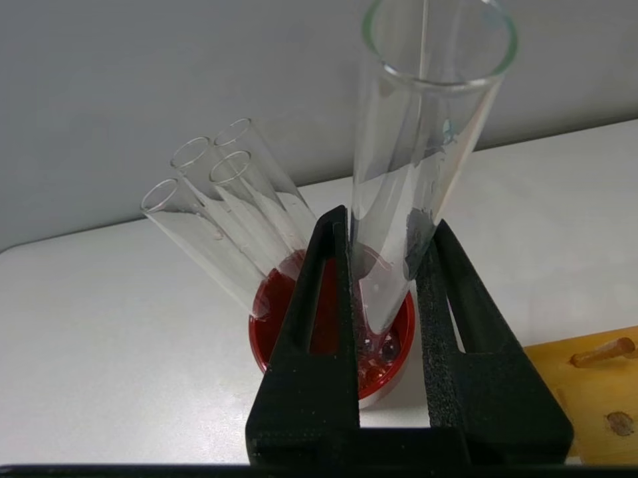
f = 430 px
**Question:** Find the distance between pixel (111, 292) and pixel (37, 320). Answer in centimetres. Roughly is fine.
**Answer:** 6 centimetres.

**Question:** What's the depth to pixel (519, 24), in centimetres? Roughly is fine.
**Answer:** 24 centimetres.

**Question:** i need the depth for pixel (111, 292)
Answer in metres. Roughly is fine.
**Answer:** 0.35 metres.

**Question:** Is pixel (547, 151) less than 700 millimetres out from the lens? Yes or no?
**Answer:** Yes.

